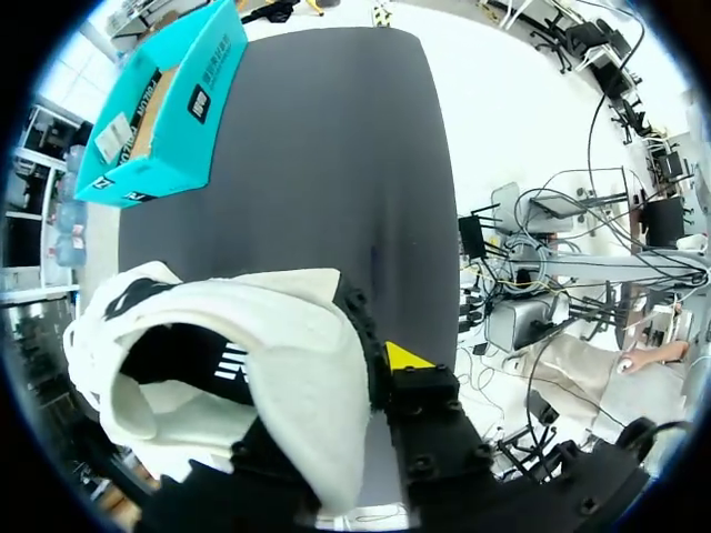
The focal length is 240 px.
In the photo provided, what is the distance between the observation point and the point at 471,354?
1.158m

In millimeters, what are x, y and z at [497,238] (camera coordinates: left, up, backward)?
(-651, 101, -1009)

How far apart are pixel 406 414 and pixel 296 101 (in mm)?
443

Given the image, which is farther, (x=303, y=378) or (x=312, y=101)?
(x=312, y=101)

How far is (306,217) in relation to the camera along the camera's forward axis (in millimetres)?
336

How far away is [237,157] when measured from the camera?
0.325 m

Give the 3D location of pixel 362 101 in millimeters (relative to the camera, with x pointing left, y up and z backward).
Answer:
(2, 272, -339)

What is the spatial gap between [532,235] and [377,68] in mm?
965

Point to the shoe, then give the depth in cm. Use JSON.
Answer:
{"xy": [268, 345], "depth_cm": 7.1}

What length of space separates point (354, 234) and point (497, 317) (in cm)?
93.4

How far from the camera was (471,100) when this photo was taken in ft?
3.730

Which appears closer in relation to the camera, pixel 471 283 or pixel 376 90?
pixel 376 90

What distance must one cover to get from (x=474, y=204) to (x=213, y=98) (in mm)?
1198

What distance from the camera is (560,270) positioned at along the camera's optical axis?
2.355 ft

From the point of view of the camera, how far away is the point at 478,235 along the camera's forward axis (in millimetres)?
1004

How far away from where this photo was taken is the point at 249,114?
0.325m

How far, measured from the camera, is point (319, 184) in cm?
33.6

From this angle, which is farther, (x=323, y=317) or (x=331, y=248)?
(x=331, y=248)
